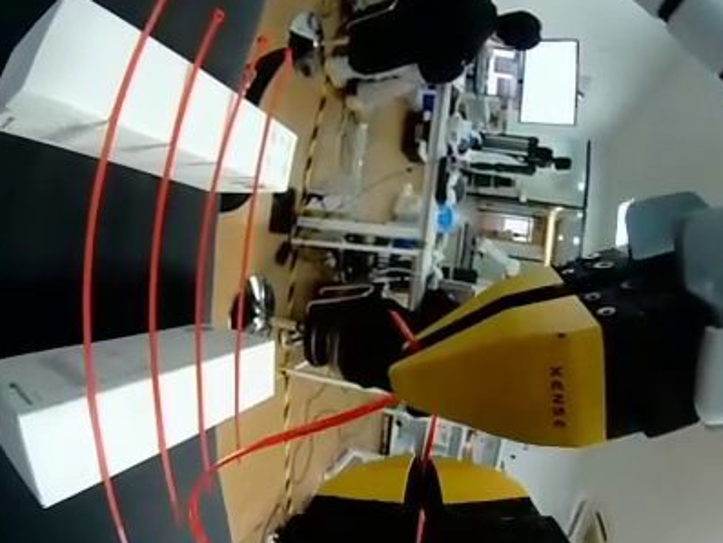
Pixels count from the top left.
- i need the depth for the surface at <543, 50>
Answer in feet. Leave out the unit.
= 6.2
- Give the depth of the surface at <224, 266> relative to the camera. Answer in feet. Leave out the unit.
= 5.2
- Can you tell if the surface at <476, 132> is more than 3.5 feet away from the camera? Write 1 for yes and 0 for no.
= 1
